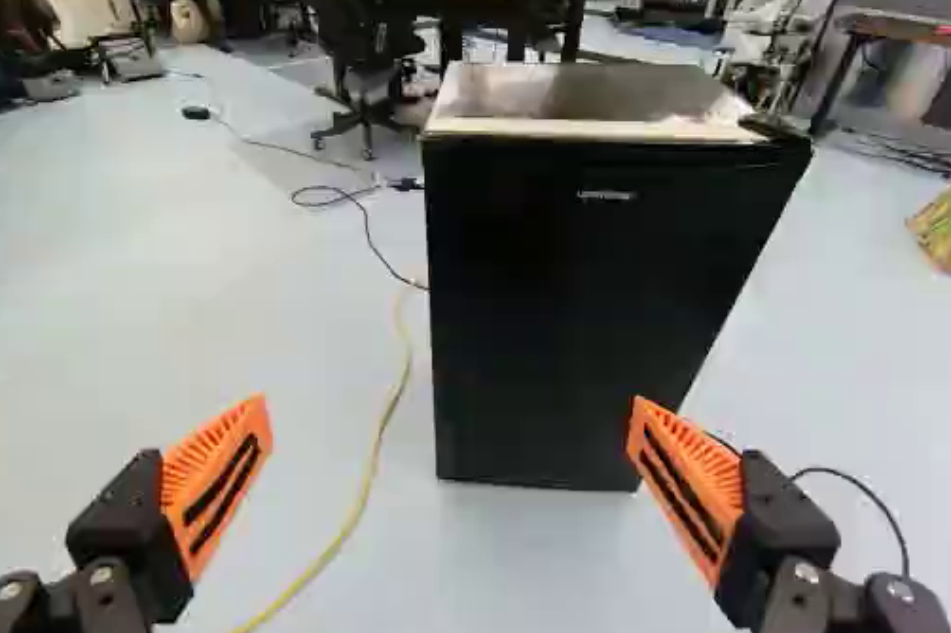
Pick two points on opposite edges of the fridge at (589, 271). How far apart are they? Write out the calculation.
Real size: about 44.8 cm
Endpoints: (429, 262), (745, 280)
Apparent size = sqrt((745 - 429)^2 + (280 - 262)^2) = 317 px
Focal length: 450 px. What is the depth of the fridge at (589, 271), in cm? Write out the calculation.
Depth = focal length * real size / apparent size = 450 * 44.8 / 317 = 63.6 cm
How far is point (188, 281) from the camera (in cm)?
164.3
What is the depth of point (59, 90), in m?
3.613
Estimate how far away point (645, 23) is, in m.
5.404
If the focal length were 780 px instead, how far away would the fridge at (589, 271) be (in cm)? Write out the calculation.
Depth = focal length * real size / apparent size = 780 * 44.8 / 317 = 110.2 cm
